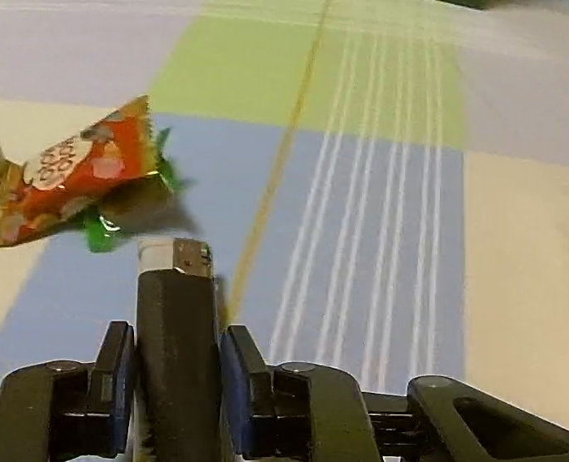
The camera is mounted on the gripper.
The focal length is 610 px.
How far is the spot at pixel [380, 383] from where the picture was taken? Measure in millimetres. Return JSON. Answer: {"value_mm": 181}
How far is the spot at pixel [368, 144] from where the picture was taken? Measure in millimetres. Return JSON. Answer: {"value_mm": 259}
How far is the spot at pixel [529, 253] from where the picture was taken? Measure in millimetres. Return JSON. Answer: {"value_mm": 221}
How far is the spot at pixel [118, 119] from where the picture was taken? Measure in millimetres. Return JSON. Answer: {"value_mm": 215}
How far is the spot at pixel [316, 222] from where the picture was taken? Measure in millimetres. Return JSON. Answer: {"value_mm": 226}
